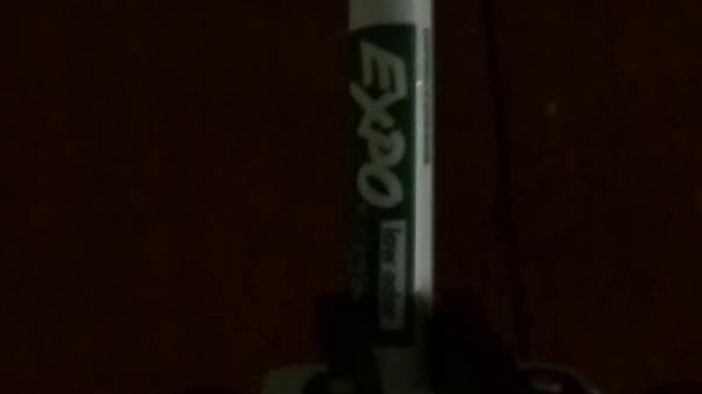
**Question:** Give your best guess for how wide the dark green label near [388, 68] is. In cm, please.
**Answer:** 1.2 cm, roughly.

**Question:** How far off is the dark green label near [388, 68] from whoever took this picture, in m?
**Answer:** It's about 0.160 m away.

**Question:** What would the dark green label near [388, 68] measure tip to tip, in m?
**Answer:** It comes to about 0.060 m.

